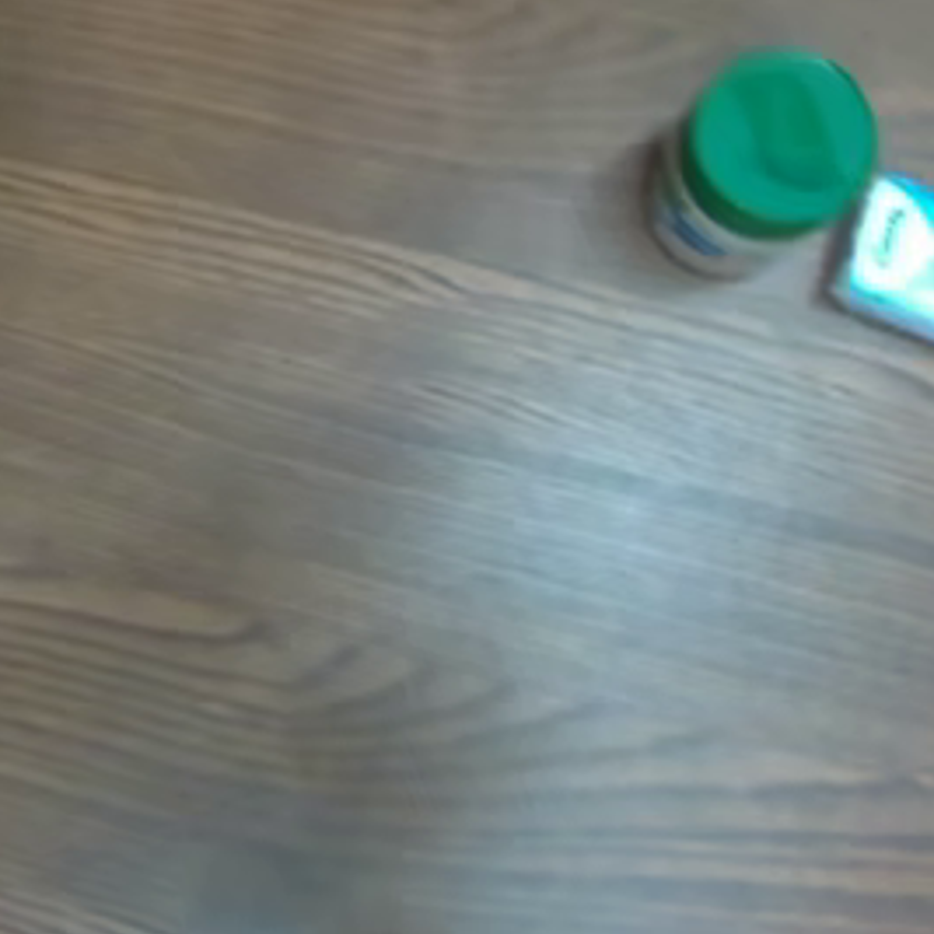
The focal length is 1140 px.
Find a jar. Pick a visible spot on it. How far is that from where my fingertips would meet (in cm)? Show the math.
Where the fingertips would meet: pixel (395, 731), depth ≈ 9.5 cm
Jar: pixel (764, 169), depth ≈ 39.3 cm
Ahead = object depth − fingertip depth = 39.3 − 9.5 = 29.8 cm
Right of the fingertips ≈ 12.4 cm
Down from the fingertips ≈ -8.9 cm
Total distance = √(ahead² + right² + down²) = √(29.8² + 12.4² + (-8.9)²) = 33.5 cm
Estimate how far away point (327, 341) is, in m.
0.470
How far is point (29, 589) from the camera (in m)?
0.452
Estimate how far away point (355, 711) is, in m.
0.441
